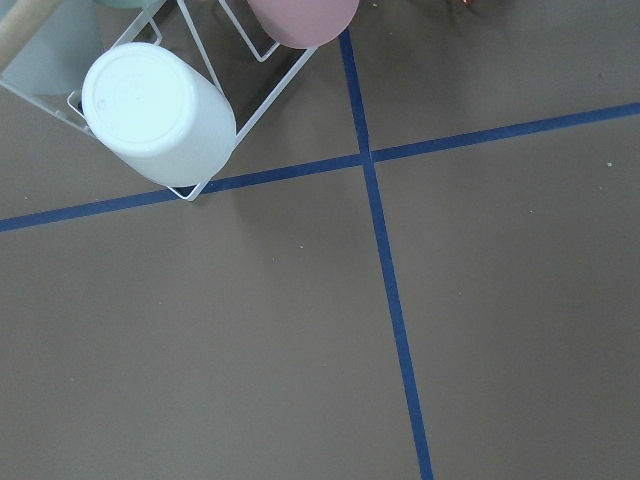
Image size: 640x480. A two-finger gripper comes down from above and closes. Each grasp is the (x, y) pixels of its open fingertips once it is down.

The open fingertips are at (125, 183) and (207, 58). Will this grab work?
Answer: Yes

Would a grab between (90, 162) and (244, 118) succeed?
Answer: Yes

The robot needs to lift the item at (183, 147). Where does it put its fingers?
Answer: [[116, 174], [208, 60]]

